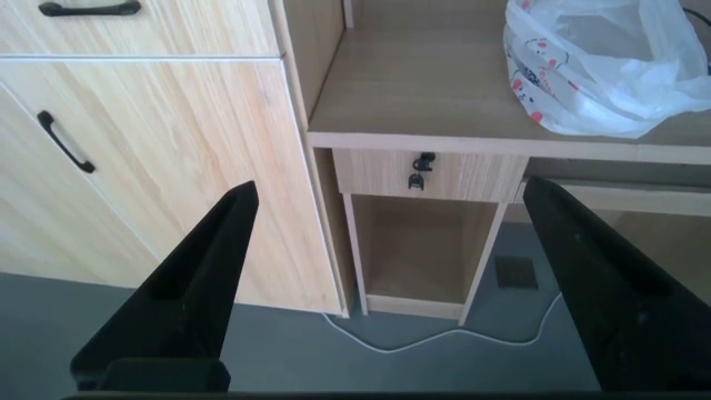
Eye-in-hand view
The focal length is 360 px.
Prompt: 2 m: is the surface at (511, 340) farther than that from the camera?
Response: no

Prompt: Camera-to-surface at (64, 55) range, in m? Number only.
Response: 0.48

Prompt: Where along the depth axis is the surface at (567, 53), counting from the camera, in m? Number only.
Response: 0.44

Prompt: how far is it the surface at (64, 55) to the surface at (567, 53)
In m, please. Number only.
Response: 0.63

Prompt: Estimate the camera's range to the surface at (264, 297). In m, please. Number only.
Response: 0.94

